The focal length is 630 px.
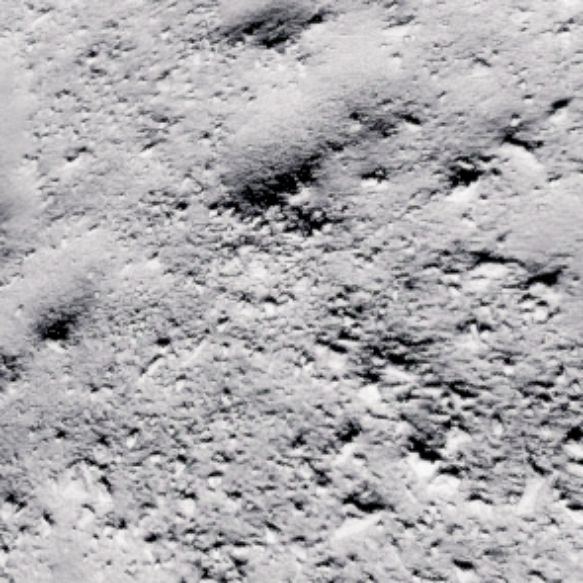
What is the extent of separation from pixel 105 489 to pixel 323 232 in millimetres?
1476

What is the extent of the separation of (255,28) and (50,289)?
1.90 meters

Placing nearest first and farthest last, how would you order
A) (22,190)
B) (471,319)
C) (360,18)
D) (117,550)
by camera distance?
1. (471,319)
2. (117,550)
3. (360,18)
4. (22,190)

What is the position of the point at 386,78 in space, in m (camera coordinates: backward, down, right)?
(-3.02, -1.04, 0.45)

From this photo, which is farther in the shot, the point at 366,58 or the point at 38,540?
the point at 366,58

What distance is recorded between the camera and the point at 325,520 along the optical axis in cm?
252

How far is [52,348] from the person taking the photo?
3.25 m

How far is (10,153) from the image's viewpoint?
401cm

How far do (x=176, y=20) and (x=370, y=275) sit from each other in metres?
2.24

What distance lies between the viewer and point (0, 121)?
4195 mm

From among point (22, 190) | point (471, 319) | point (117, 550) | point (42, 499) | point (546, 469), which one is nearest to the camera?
point (546, 469)

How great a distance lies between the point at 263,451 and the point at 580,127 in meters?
1.77

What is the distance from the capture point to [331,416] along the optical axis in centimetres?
263

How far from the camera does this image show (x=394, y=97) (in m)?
2.97

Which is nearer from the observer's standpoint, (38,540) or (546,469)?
(546,469)

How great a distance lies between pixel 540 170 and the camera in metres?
2.60

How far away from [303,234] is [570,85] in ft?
4.05

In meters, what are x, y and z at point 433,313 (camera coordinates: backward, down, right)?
(-2.59, 0.06, 0.52)

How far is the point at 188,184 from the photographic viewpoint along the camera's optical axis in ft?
10.8

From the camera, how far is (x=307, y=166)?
9.96ft

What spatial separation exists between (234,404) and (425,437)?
2.56 feet

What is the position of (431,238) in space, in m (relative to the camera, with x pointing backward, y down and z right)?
(-2.69, -0.24, 0.55)
